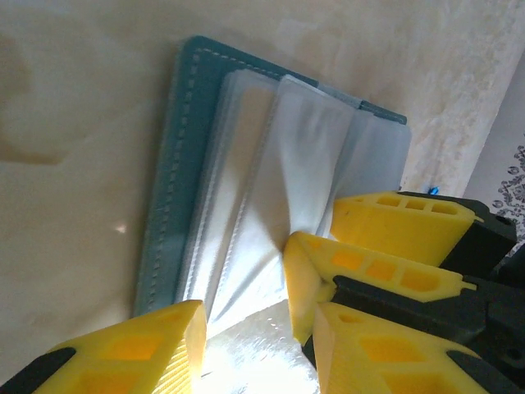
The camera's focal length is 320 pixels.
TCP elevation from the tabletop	3.2 centimeters
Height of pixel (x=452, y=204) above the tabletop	5.2 centimeters
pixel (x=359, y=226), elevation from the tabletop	2.2 centimeters
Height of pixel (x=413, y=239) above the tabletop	4.5 centimeters
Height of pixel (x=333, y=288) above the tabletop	4.2 centimeters
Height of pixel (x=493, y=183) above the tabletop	2.5 centimeters
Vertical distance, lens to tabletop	7.5 centimeters
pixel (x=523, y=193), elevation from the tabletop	6.8 centimeters
